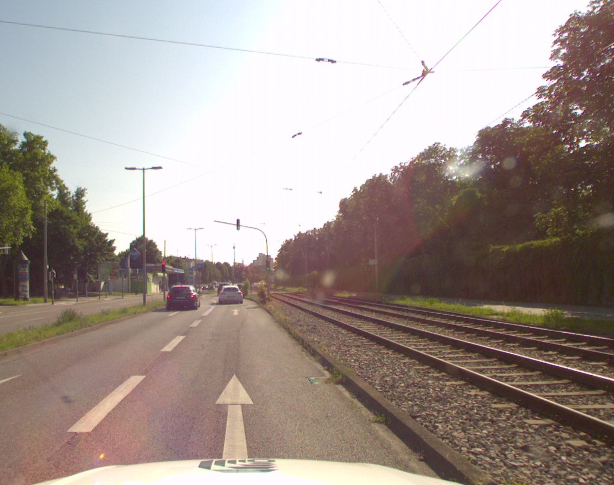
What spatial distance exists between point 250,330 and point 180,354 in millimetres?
5724

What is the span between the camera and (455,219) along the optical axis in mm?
33628

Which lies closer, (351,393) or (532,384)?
(351,393)

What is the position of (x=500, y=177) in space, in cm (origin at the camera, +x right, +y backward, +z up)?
(1493, -4126, 494)

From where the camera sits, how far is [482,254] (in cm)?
2870

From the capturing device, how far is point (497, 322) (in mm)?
17184

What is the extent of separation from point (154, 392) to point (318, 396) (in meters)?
2.40

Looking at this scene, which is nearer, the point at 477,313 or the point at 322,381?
the point at 322,381

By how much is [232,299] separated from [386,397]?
28.3m

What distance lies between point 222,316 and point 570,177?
15.8m

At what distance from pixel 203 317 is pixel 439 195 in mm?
32395

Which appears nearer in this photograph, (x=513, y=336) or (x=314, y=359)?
(x=314, y=359)

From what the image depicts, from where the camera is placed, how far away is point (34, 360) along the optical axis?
901cm

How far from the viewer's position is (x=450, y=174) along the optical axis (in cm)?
4599

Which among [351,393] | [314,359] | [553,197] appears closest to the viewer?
[351,393]

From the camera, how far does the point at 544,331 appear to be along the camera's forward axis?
47.3 feet

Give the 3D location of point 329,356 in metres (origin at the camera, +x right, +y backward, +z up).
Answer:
(0.37, -9.39, -2.25)

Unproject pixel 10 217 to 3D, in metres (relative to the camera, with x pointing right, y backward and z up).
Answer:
(-30.70, -44.44, 2.65)

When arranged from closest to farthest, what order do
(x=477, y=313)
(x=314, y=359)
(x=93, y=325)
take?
(x=314, y=359), (x=93, y=325), (x=477, y=313)

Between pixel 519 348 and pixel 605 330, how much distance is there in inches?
123

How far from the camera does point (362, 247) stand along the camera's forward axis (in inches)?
2503

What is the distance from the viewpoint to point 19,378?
23.7 ft

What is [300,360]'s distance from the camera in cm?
968
